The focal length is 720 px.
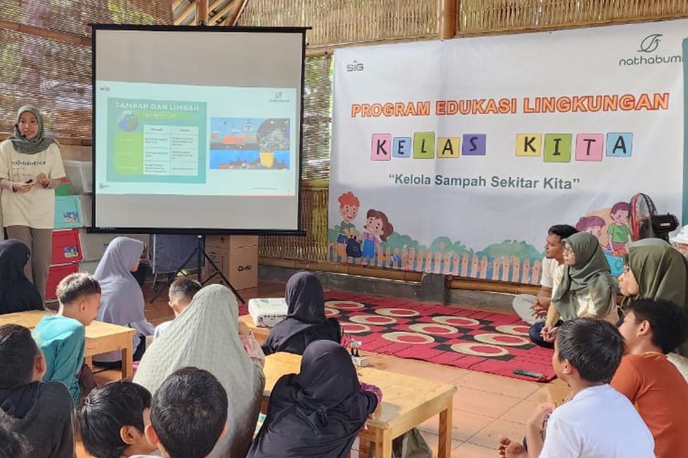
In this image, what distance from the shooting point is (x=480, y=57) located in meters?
5.81

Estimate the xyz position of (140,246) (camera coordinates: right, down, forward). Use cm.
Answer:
(-118, 10, 417)

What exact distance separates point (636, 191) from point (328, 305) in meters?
2.59

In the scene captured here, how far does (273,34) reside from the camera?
5.54m

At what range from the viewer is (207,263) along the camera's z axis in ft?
22.7

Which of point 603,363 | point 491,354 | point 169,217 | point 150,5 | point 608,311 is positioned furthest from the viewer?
point 150,5

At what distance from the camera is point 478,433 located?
3.30 metres

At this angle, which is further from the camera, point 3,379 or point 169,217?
point 169,217

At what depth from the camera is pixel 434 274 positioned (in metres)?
6.18

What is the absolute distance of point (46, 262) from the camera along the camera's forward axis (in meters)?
5.31

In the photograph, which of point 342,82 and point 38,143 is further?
point 342,82

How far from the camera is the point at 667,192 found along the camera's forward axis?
16.6 ft

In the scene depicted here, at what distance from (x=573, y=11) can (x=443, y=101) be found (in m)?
1.23

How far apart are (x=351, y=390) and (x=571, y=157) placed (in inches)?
154

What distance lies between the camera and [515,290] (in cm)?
587

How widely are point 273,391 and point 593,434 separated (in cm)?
91

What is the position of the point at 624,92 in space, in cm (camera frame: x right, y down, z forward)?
(205, -100, 521)

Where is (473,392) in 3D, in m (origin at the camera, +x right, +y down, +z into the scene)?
(0.70, 0.88, 3.87)

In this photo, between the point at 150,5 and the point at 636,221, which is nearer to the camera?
the point at 636,221

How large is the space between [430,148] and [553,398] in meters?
2.98

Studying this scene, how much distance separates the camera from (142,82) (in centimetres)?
551

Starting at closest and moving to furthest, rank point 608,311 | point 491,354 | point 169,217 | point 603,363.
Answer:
point 603,363 < point 608,311 < point 491,354 < point 169,217

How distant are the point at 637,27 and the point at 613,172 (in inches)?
41.8
